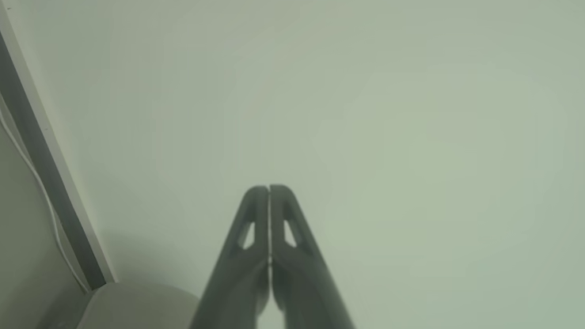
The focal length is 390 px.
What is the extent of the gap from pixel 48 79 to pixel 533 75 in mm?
804

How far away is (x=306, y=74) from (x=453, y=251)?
48.4 centimetres

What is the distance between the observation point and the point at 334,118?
672mm

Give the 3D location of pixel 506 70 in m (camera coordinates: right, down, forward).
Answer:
(0.337, -0.148, 0.617)

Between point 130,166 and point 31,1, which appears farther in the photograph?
point 130,166

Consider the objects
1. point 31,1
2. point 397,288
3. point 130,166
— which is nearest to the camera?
point 31,1

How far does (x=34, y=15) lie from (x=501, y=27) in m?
0.723

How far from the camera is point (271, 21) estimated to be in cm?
59.2

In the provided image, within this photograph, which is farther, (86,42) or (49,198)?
(49,198)

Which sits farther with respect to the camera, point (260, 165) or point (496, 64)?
point (260, 165)

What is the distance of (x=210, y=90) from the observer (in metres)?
0.651

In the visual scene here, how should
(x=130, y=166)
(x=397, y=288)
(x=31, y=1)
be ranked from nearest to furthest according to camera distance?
(x=31, y=1) < (x=130, y=166) < (x=397, y=288)

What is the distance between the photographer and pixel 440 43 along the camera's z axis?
23.62 inches

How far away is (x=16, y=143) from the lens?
26.49 inches

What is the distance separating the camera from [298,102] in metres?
0.658

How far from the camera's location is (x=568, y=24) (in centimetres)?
57.8

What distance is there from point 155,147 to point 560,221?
0.790m

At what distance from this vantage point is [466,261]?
823 millimetres

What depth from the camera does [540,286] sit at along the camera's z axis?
85.0cm

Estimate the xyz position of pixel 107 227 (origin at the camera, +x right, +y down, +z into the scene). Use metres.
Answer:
(-0.400, 0.137, 0.819)

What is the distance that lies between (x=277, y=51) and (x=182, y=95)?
0.590 feet

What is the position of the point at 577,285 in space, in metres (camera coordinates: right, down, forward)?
(0.619, 0.264, 0.840)

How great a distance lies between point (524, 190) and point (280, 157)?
1.495 feet
